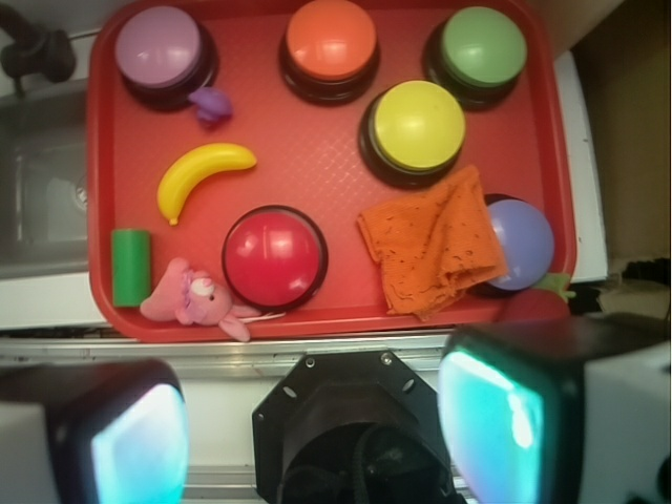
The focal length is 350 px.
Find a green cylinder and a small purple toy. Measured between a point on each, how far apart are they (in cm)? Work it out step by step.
Green cylinder: at (131, 268), depth ≈ 26.1 cm
Small purple toy: at (212, 103), depth ≈ 26.7 cm
Gap in the image plane ≈ 14.2 cm
Depth gap = 26.7 − 26.1 = 0.6 cm
Distance = √(gap in the image plane² + depth gap²) = √(14.2² + 0.6²) = 14.2 cm
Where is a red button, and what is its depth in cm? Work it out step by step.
Location: (274, 255)
Opposite edges: (222, 258), (327, 258)
Size in pixels = 327 − 222 = 105 px
True size ≈ 8.1 cm
Depth = focal length × true size ÷ size in pixels = 350 × 8.1 ÷ 105 = 27.0 cm
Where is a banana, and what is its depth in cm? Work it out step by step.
Location: (201, 176)
Opposite edges: (159, 205), (239, 145)
Size in pixels = √((239 − 159)² + (205 − 145)²) = 100 px
True size ≈ 8.0 cm
Depth = focal length × true size ÷ size in pixels = 350 × 8.0 ÷ 100 = 28.0 cm
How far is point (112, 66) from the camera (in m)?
0.29
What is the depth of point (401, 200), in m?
0.28
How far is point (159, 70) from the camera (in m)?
0.26
